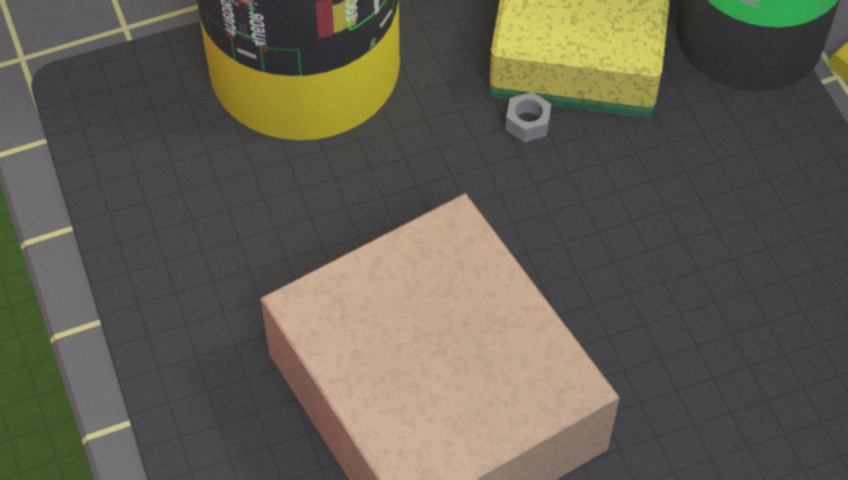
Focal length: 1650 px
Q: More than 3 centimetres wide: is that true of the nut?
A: no
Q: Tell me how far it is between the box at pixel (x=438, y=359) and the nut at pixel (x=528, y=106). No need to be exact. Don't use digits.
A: fourteen centimetres
